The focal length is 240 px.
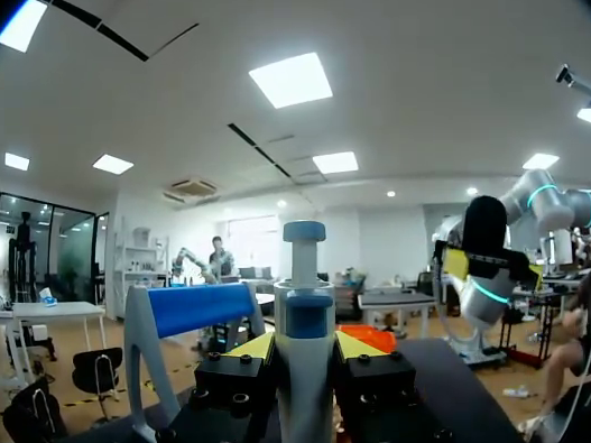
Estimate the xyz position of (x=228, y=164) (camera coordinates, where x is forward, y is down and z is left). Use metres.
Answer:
(3.468, -0.884, 1.021)

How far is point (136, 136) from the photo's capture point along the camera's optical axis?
2350 mm

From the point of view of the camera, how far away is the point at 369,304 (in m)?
1.88

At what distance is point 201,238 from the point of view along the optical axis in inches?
235.30

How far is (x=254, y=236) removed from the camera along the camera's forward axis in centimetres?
634.3

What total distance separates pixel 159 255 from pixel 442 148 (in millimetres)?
5582

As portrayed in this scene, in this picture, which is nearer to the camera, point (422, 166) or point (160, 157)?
point (160, 157)

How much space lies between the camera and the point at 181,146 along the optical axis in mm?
2776

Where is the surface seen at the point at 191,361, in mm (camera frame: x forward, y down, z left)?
(2128, 1523, 1183)

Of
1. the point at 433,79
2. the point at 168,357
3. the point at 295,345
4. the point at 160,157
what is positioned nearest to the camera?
the point at 295,345

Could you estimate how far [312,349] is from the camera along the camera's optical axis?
0.331 feet

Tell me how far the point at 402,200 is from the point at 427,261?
1.55 m

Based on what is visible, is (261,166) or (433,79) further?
(261,166)

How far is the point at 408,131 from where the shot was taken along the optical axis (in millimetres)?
2565

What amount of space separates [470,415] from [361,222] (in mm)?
5375

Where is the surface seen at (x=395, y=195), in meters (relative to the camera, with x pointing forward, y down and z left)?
(4.698, -0.575, -2.089)

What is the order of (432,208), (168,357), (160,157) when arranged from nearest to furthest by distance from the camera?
(168,357)
(160,157)
(432,208)

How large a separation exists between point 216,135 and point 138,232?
2.90m

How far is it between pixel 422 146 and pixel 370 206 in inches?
107.26

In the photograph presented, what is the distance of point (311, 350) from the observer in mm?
101

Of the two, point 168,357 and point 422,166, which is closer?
point 168,357

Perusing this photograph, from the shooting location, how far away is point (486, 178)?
332.5 cm

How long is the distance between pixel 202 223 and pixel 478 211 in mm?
6473
